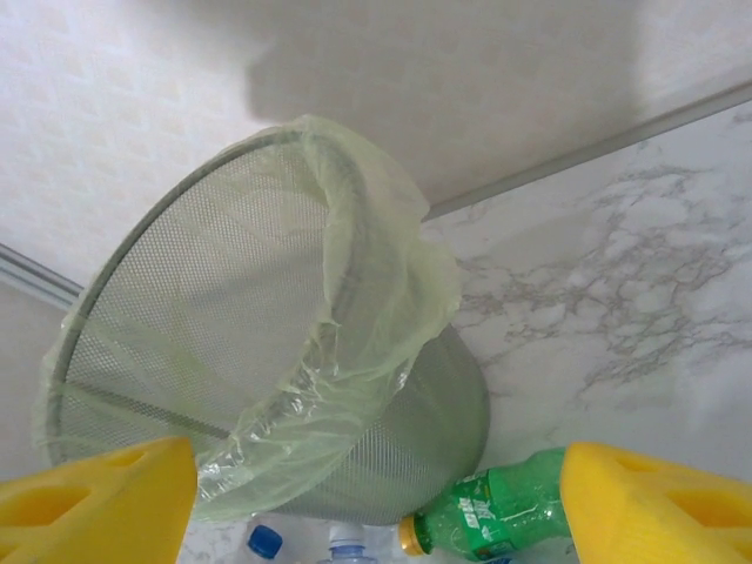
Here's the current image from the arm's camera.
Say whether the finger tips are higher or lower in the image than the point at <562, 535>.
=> The finger tips are higher in the image.
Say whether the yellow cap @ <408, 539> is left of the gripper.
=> No
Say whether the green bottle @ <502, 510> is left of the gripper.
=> No
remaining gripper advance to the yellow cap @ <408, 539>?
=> 187 millimetres or so.
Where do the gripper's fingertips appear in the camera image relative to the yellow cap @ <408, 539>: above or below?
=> In the camera image, the gripper's fingertips are above the yellow cap @ <408, 539>.
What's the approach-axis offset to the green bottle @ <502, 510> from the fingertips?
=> That'd be 172 millimetres.
